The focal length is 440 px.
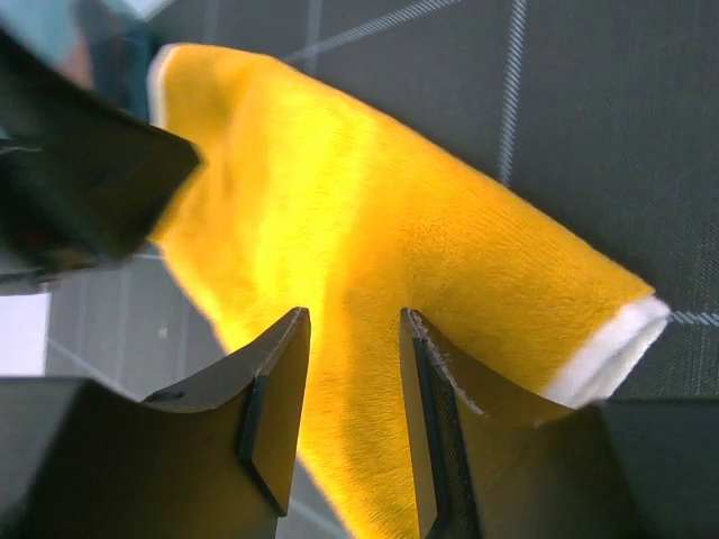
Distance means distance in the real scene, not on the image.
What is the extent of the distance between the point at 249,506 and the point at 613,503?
62mm

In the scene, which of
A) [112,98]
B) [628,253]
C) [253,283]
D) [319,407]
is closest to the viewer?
[628,253]

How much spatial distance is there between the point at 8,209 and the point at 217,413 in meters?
0.128

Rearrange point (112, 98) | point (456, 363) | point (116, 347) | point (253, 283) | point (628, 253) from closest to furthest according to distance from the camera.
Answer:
point (456, 363) → point (628, 253) → point (253, 283) → point (112, 98) → point (116, 347)

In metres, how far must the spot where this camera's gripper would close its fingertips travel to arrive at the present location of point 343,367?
0.024

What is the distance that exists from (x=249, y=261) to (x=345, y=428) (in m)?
0.087

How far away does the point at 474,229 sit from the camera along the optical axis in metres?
0.137

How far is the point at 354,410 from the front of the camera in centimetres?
16.0

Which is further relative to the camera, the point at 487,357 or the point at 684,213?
the point at 487,357

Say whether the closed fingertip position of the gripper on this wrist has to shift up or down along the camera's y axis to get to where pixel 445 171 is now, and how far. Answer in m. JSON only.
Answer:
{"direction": "up", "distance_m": 0.051}

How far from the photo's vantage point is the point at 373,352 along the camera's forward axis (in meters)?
0.159

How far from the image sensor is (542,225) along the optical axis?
126 mm

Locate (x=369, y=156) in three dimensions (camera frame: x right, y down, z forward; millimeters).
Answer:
(3, -42, 166)

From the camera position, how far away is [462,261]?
0.139m

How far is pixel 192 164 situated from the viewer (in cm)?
20.5

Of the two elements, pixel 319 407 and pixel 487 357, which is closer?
pixel 487 357

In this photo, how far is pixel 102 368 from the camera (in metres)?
0.374

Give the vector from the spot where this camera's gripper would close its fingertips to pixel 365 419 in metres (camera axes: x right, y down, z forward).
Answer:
(0.004, 0.036, 0.008)

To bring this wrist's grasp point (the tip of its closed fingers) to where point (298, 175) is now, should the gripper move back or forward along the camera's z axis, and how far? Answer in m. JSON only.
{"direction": "forward", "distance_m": 0.036}

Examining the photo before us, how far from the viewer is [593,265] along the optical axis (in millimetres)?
117

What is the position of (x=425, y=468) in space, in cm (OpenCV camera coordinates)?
(1.4, 4.4, 9.6)

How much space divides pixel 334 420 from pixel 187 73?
18.7 centimetres

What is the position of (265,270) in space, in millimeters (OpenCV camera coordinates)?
(-42, 0, 192)

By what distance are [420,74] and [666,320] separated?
118mm

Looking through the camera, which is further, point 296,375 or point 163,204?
point 163,204

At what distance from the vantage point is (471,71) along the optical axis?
6.02 inches
